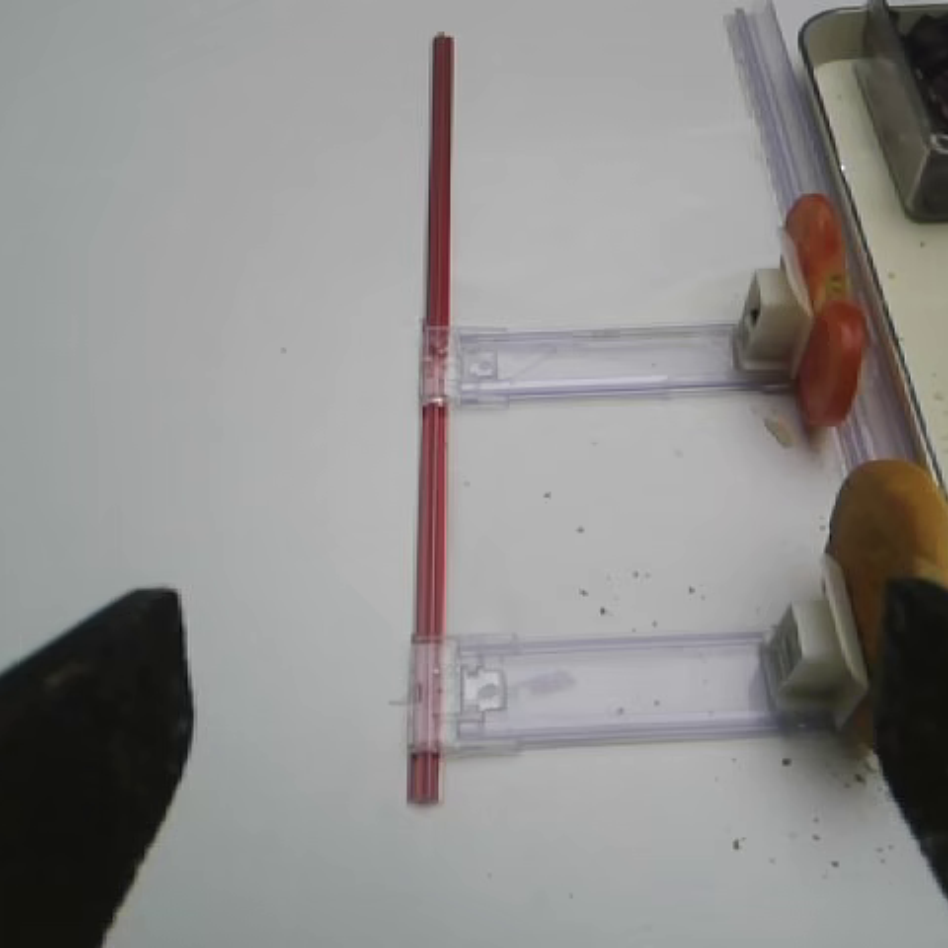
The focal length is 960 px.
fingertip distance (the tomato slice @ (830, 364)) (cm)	25.2
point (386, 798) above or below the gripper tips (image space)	below
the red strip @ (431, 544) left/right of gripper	left
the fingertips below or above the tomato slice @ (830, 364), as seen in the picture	below
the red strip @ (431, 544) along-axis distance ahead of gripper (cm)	22.0
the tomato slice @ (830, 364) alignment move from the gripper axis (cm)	10.9 to the right and 3.4 down
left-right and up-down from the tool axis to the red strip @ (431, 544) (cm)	3.5 to the left and 10.3 down
